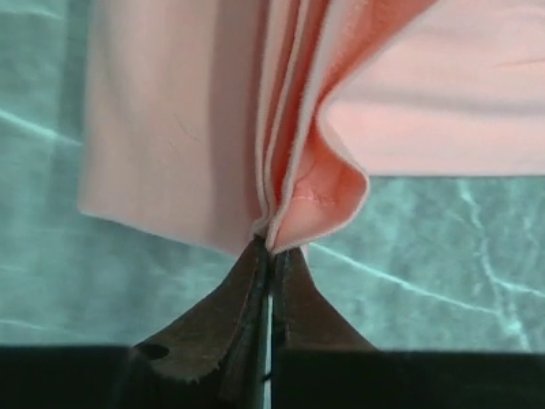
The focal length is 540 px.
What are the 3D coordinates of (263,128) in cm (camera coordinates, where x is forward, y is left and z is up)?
(13.6, 0.2, 1.9)

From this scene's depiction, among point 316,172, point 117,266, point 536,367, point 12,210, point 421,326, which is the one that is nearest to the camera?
point 536,367

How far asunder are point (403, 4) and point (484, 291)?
0.789 ft

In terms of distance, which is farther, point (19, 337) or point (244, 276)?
point (19, 337)

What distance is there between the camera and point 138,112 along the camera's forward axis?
0.535 ft

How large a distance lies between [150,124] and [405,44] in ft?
0.416

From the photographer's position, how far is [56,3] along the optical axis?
18.0 centimetres

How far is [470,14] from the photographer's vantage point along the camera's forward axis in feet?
0.807

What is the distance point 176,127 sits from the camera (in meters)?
0.165

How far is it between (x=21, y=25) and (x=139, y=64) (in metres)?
0.051

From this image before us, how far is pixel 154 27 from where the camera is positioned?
15.8 centimetres

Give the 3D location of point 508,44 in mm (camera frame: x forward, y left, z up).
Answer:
(263, -120, 81)

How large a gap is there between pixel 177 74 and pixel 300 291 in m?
0.086

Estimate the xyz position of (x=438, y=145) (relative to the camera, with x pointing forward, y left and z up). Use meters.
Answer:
(0.266, -0.084, 0.030)

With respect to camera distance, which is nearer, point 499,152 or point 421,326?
point 499,152

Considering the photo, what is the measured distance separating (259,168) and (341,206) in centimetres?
2.3

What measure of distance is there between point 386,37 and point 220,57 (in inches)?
2.04

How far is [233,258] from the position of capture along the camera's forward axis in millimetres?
242

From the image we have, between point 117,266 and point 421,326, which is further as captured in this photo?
point 421,326

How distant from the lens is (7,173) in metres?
0.193

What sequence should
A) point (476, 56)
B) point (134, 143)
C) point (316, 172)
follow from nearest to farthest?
point (316, 172)
point (134, 143)
point (476, 56)

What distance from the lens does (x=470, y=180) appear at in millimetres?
287

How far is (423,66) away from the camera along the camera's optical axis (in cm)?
24.2
